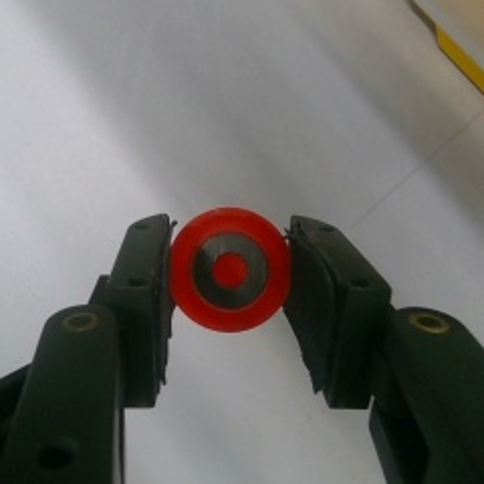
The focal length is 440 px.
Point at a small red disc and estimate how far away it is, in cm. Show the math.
Location: (228, 281)
Edges: (229, 208), (229, 331)
Apparent size = 331 - 208 = 123 px
Actual size ~ 2.6 cm
Depth = focal length * actual size / apparent size = 440 * 2.6 / 123 = 9.3 cm
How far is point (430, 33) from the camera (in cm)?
20.6
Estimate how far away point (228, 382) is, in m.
0.190
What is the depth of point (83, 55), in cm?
20.7
